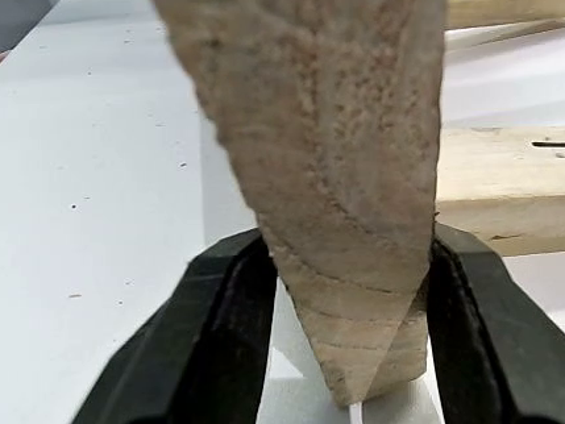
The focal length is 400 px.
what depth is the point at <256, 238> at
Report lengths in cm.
approx. 8.6 cm
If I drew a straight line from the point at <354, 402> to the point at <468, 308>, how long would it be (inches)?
approx. 2.4 in
